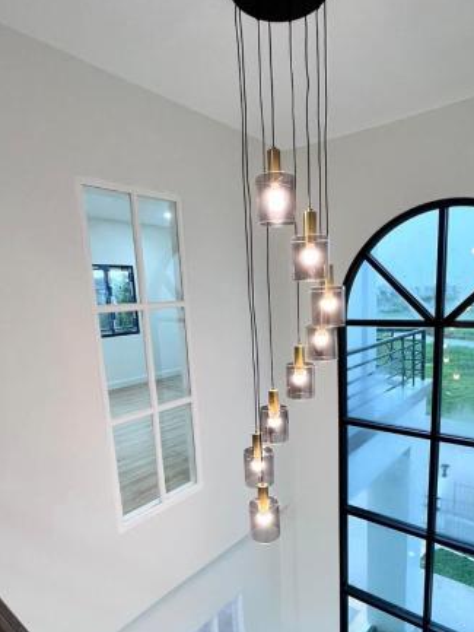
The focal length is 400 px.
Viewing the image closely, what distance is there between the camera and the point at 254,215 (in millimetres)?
3325

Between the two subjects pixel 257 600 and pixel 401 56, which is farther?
pixel 257 600

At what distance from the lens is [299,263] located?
1.75 metres

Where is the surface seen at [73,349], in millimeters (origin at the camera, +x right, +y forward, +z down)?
(-848, 2211, 202)

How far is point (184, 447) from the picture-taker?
288 cm

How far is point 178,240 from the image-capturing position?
9.19ft

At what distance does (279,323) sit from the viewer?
3.49 m

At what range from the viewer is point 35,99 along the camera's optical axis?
85.4 inches

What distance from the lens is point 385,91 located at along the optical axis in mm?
2548

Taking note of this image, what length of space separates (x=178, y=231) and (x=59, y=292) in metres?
0.92

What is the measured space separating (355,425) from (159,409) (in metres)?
1.66

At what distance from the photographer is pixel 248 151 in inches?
130

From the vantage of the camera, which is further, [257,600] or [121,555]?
[257,600]

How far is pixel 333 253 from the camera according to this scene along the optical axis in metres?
3.27

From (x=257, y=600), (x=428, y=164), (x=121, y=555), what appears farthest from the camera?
(x=257, y=600)

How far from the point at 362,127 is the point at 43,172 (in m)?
2.15

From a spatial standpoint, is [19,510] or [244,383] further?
[244,383]

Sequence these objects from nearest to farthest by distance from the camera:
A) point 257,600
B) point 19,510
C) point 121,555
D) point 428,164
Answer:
point 19,510
point 121,555
point 428,164
point 257,600

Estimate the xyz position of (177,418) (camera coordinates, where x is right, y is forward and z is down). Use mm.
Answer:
(-417, 2852, 756)

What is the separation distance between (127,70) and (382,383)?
2.67m

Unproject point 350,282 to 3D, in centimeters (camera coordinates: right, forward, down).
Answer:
(93, 322, -25)

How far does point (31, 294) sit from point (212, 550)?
220cm

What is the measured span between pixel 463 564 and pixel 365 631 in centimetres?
131
